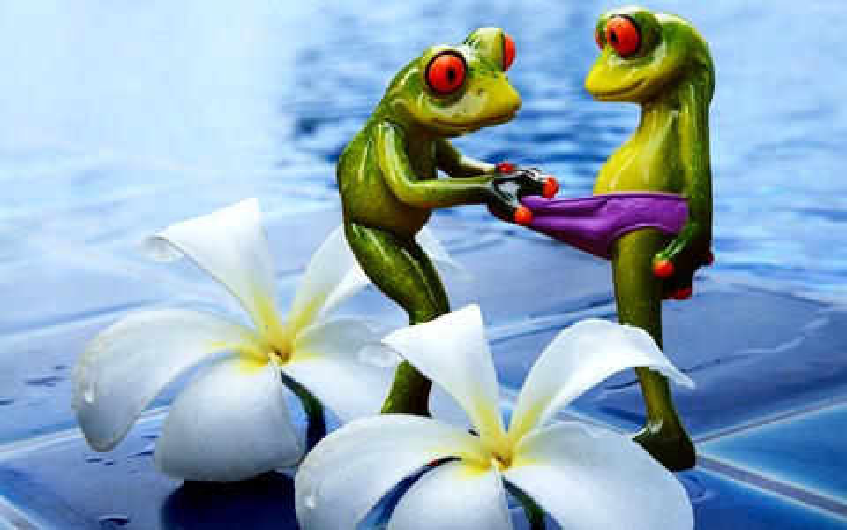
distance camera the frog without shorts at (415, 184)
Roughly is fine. That's 0.64 meters.
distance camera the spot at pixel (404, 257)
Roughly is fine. That's 0.66 meters.
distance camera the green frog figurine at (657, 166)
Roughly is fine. That's 0.65 meters.
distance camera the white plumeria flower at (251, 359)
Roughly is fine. That's 0.67 meters.
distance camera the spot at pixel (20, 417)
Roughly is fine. That's 0.75 meters.
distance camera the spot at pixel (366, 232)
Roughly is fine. That's 0.66 meters.
